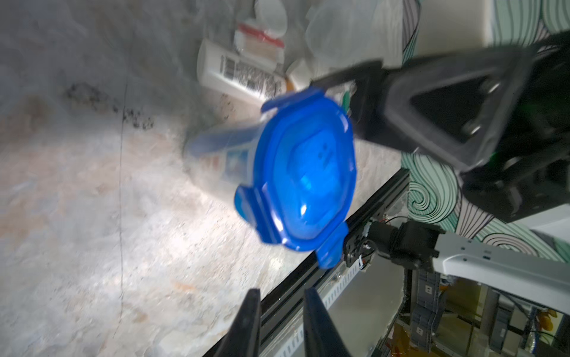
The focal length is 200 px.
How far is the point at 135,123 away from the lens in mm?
173

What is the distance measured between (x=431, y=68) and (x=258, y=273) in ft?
0.916

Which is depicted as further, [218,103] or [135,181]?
[218,103]

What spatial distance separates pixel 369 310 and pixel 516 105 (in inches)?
24.51

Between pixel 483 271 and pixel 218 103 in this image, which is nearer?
pixel 218 103

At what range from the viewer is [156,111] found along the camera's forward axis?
182 millimetres

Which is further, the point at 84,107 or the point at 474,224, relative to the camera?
the point at 474,224

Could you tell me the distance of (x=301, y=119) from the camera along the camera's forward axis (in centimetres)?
10.5

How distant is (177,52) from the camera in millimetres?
187

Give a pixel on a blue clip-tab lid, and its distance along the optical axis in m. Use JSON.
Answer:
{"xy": [305, 172], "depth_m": 0.110}

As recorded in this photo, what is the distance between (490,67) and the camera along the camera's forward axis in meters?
0.103

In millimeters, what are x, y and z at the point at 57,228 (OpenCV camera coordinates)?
(-170, 33, 152)

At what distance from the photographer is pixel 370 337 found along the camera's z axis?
0.624 meters

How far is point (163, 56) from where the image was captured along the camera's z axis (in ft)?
0.590

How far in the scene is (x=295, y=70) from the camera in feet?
0.853

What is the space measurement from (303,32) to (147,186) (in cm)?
27.3

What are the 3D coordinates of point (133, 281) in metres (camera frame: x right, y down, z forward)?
(-0.139, 0.088, 0.189)

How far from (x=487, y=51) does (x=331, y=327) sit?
14.3 cm
